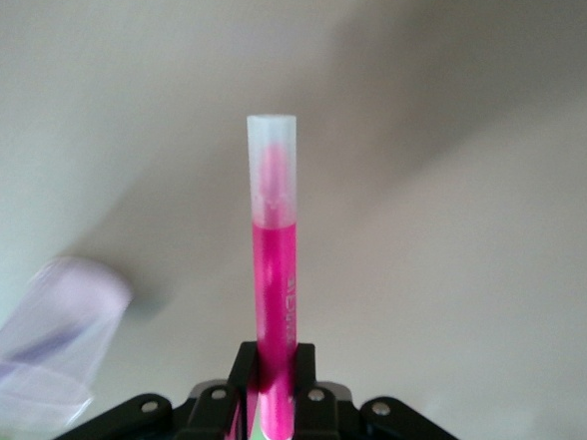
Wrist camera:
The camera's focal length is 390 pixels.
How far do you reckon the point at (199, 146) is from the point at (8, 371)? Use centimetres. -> ~20.5 centimetres
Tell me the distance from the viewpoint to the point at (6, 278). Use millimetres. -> ~361 millimetres
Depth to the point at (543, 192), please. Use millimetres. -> ~237 millimetres
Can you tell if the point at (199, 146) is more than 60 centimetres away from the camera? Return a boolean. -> false
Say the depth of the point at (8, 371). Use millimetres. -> ~267 millimetres
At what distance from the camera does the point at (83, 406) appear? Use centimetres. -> ~29.6 centimetres
